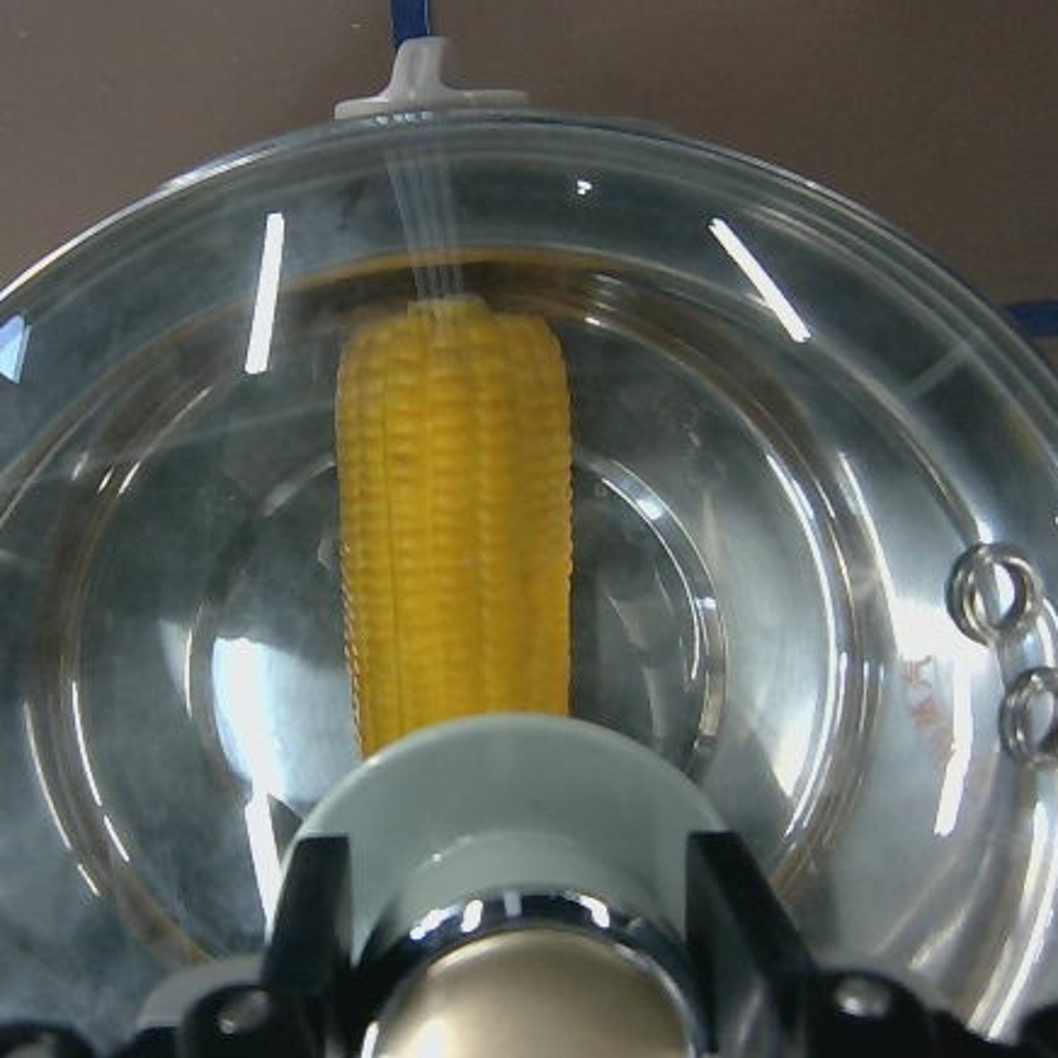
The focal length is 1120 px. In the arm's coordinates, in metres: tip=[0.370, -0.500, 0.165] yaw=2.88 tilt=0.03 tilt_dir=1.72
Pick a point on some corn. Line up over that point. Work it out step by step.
Corn: pixel (452, 396)
Spot straight below the gripper: (517, 894)
Offset right in the image: about -0.007 m
Offset up in the image: about 0.068 m
Image right, in the arm's axes = (cos(yaw), sin(yaw)) = (cos(2.88), sin(2.88)) = (-0.966, 0.259)
Image up, in the arm's axes = (-sin(yaw), cos(yaw)) = (-0.259, -0.966)
Move = offset right * image right + offset up * image up = -0.007 * (-0.966, 0.259) + 0.068 * (-0.259, -0.966) = (-0.011, -0.068) m
Goal = tip + move = (0.370, -0.500) + (-0.011, -0.068) = (0.359, -0.568) m
Distance to move = sqrt((-0.011)^2 + (-0.068)^2) = 0.069 m
Lined up already (within 0.02 m)? 0.069 >= 0.02, so no
